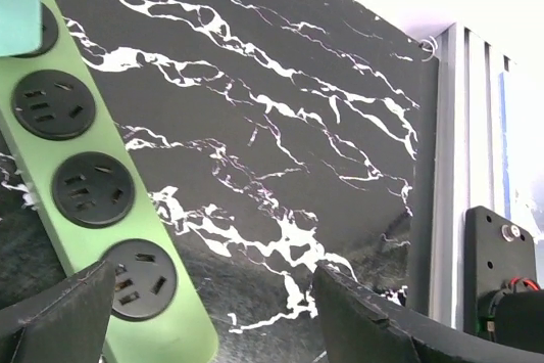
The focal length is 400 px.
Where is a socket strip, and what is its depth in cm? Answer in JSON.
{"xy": [152, 354], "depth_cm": 16.9}
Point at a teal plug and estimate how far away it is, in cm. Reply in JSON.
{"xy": [0, 5], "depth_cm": 15.1}
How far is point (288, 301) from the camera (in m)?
0.236
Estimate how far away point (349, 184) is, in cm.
28.3
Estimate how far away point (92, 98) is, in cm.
19.1
